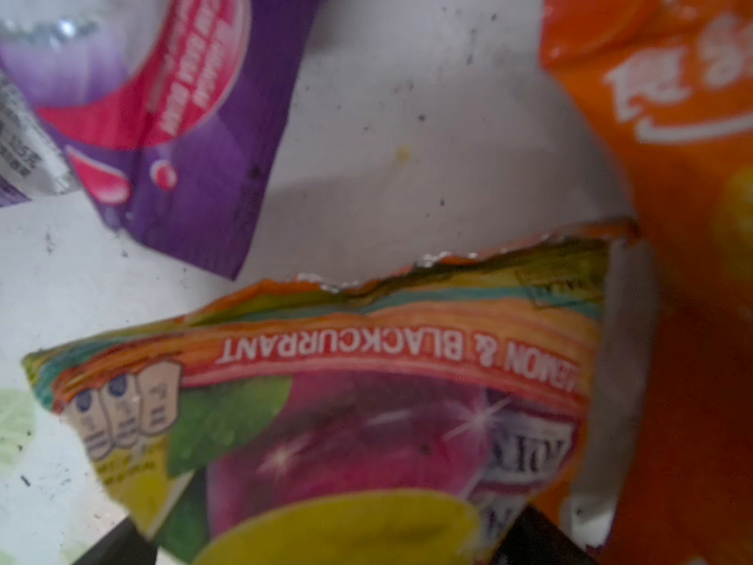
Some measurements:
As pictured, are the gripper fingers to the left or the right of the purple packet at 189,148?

right

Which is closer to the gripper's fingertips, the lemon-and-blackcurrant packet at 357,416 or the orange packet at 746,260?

lemon-and-blackcurrant packet

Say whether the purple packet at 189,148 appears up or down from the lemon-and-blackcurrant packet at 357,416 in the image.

up

